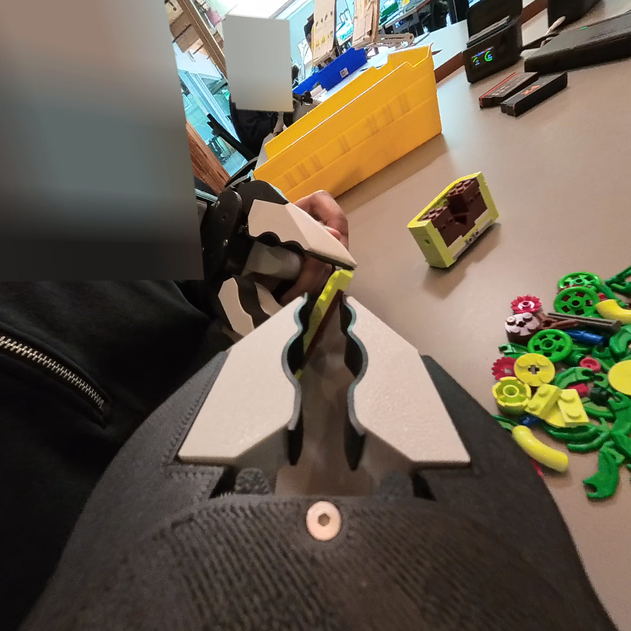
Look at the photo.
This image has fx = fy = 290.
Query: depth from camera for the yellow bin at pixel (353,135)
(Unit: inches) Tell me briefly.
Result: Around 16.3 inches.
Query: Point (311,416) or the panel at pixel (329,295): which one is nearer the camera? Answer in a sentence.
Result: It's the panel at pixel (329,295).
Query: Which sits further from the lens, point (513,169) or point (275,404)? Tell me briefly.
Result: Point (513,169), by depth.
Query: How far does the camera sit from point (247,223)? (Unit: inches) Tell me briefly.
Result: Roughly 8.8 inches from the viewpoint.
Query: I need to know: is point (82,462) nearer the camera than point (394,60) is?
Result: Yes
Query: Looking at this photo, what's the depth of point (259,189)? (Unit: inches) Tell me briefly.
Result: Estimated at 8.1 inches.
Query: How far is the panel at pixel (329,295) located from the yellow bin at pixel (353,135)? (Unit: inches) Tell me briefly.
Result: About 14.6 inches.
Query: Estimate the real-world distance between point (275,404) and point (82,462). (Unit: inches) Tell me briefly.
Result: 6.5 inches or so.
